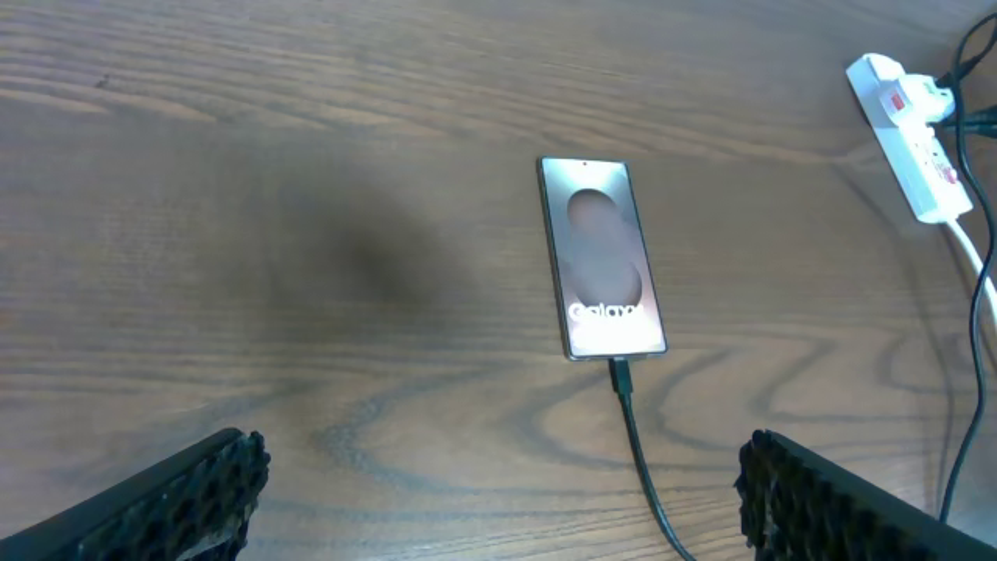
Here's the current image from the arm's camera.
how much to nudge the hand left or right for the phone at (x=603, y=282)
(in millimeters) Right by 74 millimeters
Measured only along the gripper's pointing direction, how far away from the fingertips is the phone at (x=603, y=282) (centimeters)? Approximately 26.2 centimeters
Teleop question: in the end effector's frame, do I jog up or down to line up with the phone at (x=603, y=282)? Down
